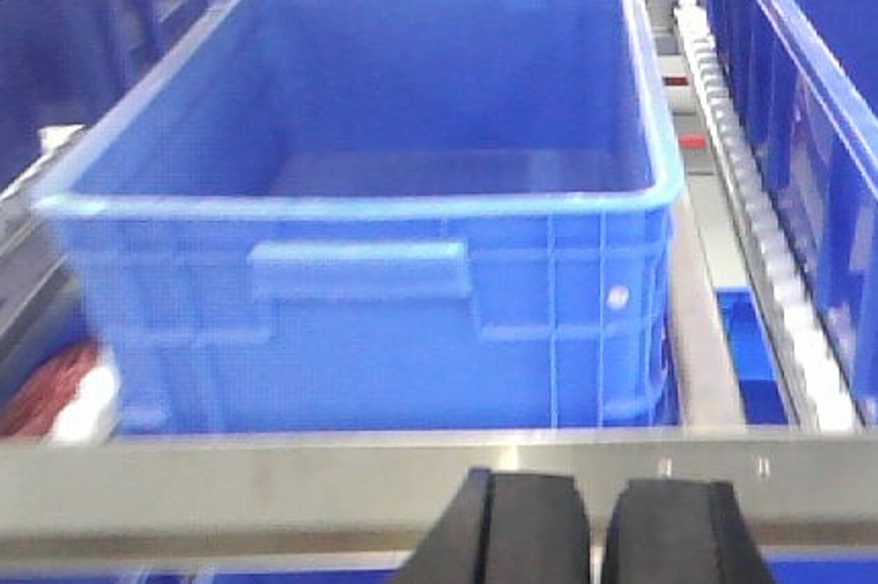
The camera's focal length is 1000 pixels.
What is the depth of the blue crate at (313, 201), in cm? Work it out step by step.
True size ≈ 30.9 cm
Edges: (40, 205), (674, 196)
Apparent size = √((674 − 40)² + (205 − 196)²) = 634 px
Depth = focal length × true size / apparent size = 1000 × 30.9 / 634 = 48.7 cm
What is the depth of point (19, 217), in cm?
77.5
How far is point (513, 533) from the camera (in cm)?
10.7
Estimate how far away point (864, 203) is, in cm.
56.9
